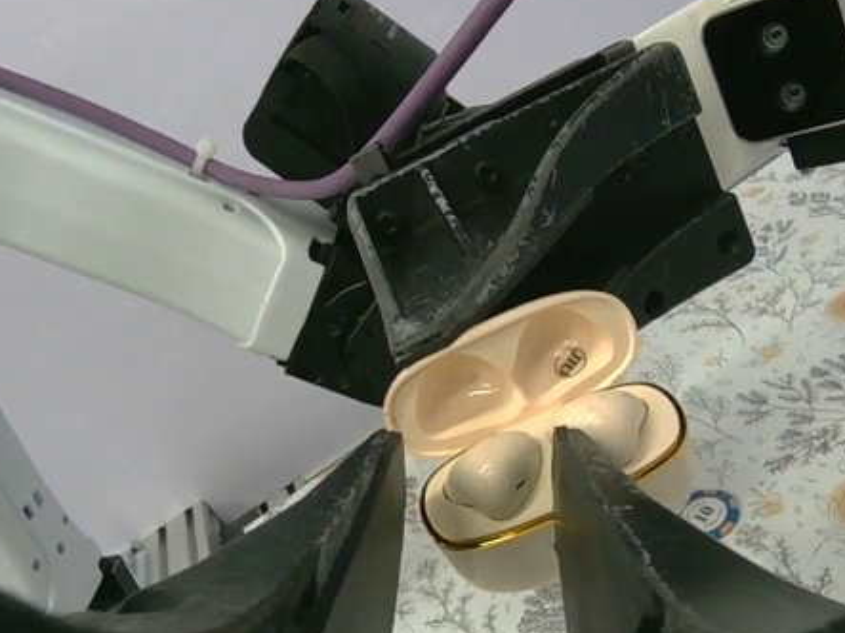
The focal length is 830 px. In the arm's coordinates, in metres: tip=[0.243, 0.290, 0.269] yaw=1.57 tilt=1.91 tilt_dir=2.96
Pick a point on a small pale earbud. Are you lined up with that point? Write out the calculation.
Small pale earbud: at (493, 475)
Going straight down, the gripper lands at: (482, 457)
Error right in the picture ≈ 0.001 m
Error up in the picture ≈ -0.004 m
Picture right, in the arm's axes = (cos(yaw), sin(yaw)) = (cos(1.57), sin(1.57)) = (0.001, 1.000)
Picture up, in the arm's axes = (-sin(yaw), cos(yaw)) = (-1.000, 0.001)
Move = error right × picture right + error up × picture up = 0.001 × (0.001, 1.000) + (-0.004) × (-1.000, 0.001) = (0.004, 0.001) m
New position = tip + move = (0.243, 0.290) + (0.004, 0.001) = (0.247, 0.291) m
Length of the move = √(0.004² + 0.001²) = 0.004 m
Lined up (within 0.02 m)? 0.004 < 0.02, so yes
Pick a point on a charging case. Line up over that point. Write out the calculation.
Charging case: at (548, 355)
Going straight down, the gripper lands at: (482, 457)
Error right in the picture ≈ 0.016 m
Error up in the picture ≈ 0.020 m
Picture right, in the arm's axes = (cos(yaw), sin(yaw)) = (cos(1.57), sin(1.57)) = (0.001, 1.000)
Picture up, in the arm's axes = (-sin(yaw), cos(yaw)) = (-1.000, 0.001)
Move = error right × picture right + error up × picture up = 0.016 × (0.001, 1.000) + 0.020 × (-1.000, 0.001) = (-0.020, 0.016) m
New position = tip + move = (0.243, 0.290) + (-0.020, 0.016) = (0.223, 0.306) m
Length of the move = √((-0.020)² + 0.016²) = 0.026 m
Already lined up (within 0.02 m)? 0.026 ≥ 0.02, so no
